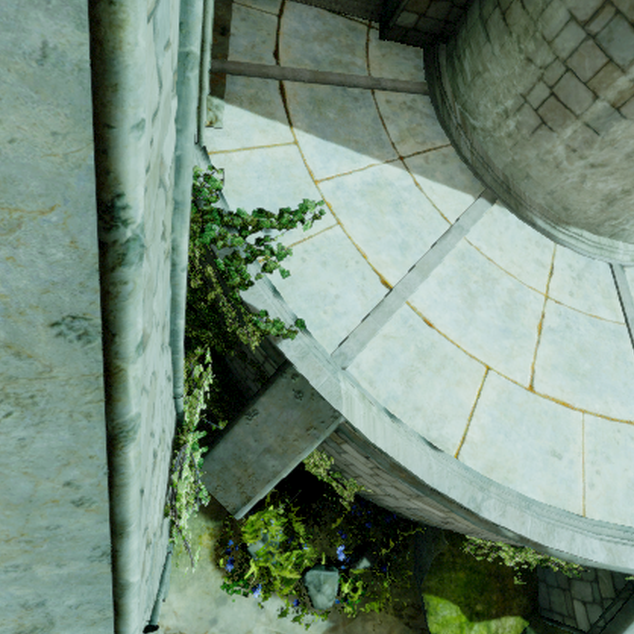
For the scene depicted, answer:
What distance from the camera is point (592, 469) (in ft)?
19.9

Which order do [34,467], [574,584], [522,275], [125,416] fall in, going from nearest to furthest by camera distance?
1. [125,416]
2. [34,467]
3. [522,275]
4. [574,584]

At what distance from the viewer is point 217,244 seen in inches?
216

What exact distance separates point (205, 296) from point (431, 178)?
3.66m

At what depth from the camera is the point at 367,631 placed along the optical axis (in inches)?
331

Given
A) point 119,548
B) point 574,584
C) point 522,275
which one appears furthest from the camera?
point 574,584

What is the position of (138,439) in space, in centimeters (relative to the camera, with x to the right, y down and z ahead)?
(-55, 37, 165)

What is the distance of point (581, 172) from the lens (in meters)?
6.15

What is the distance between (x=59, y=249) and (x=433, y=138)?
6927 mm

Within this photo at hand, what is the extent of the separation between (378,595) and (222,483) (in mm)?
3895

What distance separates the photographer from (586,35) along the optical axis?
4.99m

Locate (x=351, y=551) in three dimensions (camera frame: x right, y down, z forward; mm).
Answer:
(621, 3783, 8509)

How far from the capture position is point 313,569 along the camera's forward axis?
8.31m

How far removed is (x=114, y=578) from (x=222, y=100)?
5843mm

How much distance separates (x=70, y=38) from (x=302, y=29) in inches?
293

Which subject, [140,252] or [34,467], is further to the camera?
[34,467]

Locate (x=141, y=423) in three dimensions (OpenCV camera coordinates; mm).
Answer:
(-582, 347, 1771)

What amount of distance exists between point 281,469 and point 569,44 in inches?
240

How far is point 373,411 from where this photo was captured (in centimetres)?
551

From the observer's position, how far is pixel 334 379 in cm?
546

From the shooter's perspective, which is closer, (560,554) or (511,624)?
(560,554)

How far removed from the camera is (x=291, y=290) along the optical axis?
230 inches

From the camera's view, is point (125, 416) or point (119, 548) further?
point (119, 548)
